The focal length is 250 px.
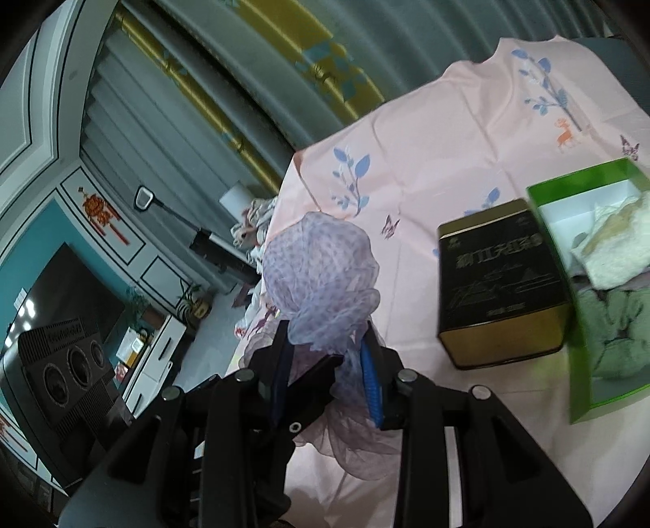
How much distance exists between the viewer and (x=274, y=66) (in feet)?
2.676

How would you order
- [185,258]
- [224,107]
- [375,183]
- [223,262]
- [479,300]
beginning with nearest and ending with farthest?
[479,300]
[375,183]
[224,107]
[223,262]
[185,258]

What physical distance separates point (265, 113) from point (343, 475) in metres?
1.340

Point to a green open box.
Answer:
[585, 191]

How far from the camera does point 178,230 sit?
1.851 metres

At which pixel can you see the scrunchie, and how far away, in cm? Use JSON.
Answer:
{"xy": [321, 268], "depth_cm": 11.0}

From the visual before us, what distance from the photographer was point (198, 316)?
219.8 centimetres

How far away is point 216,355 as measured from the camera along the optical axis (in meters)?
1.611

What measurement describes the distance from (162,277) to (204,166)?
1.425 meters

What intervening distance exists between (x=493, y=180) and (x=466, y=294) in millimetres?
333

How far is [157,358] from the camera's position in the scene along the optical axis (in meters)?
1.672

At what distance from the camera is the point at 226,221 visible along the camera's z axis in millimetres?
1650

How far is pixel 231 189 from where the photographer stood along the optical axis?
1.180 metres

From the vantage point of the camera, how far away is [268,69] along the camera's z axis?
0.821 m

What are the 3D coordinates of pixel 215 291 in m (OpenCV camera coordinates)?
(-1.165, 0.267, 2.434)

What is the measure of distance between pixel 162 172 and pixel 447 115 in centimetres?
179.7

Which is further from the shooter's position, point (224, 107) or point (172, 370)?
point (172, 370)

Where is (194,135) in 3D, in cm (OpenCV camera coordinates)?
(-76.8, -75.6, 116.0)

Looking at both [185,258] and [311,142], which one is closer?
[311,142]
